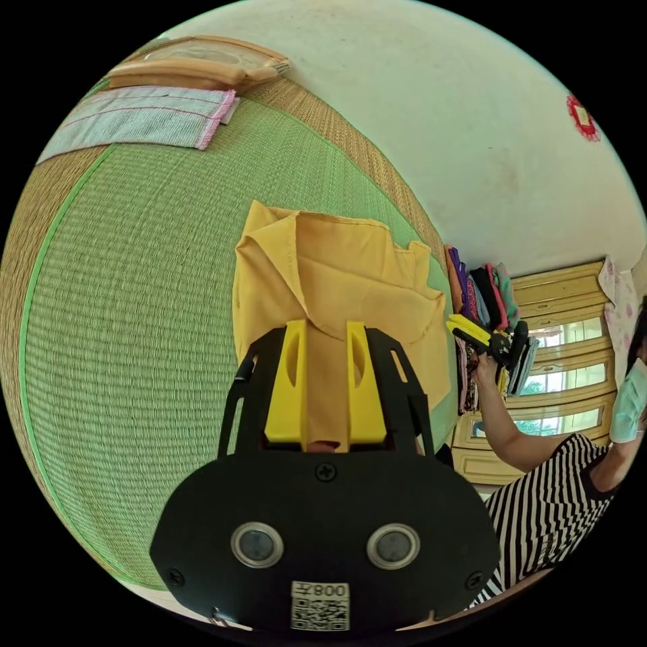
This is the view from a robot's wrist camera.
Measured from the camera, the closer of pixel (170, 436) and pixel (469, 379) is pixel (170, 436).
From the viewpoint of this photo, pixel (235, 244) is 19.8 centimeters away.
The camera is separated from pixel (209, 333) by 17.3 centimeters.
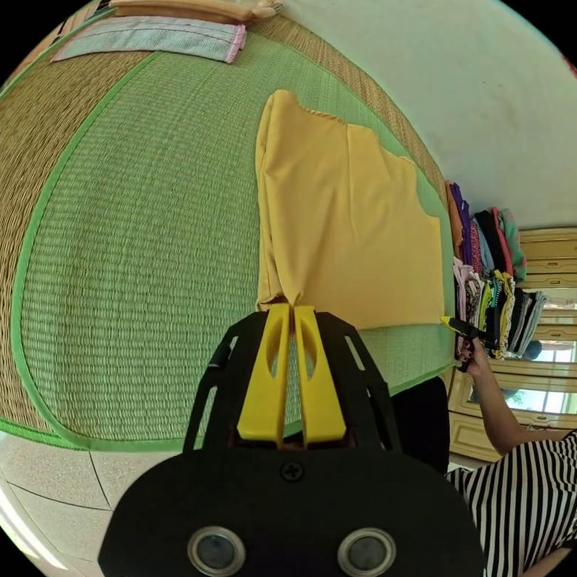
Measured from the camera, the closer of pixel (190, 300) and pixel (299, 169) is pixel (190, 300).
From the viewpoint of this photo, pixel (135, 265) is 19.1 centimeters away.
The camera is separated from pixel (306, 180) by 35.0 centimeters.
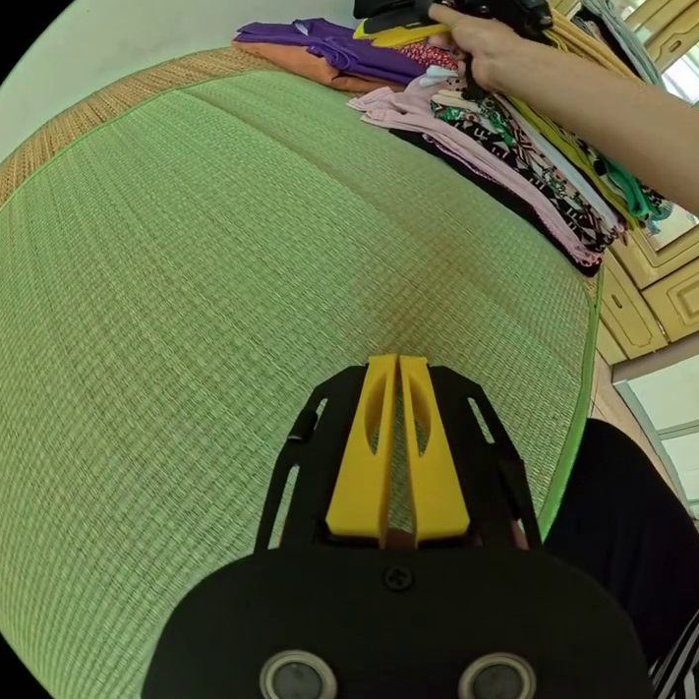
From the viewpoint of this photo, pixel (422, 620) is 3.4 centimeters away.
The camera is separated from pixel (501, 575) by 3.8 centimeters.
